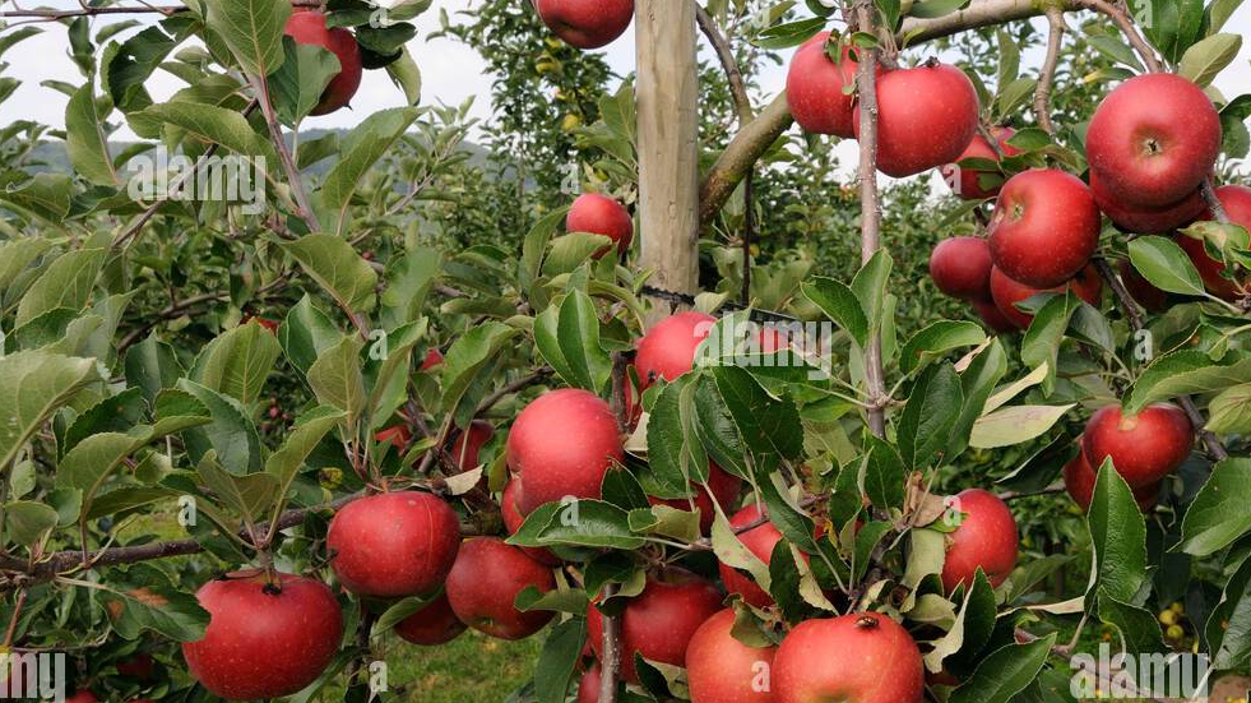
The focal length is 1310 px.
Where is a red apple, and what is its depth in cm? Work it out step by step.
Location: (264, 636)
Edge pixels: (188, 661), (341, 609)
Size in the image = sqrt((341 - 188)^2 + (661 - 609)^2) = 162 px
Real size ≈ 7.1 cm
Distance from the camera = focal length * real size / size in the image = 1310 * 7.1 / 162 = 57.4 cm
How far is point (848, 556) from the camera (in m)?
0.505
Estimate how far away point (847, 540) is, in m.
0.498
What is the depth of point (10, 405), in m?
0.464
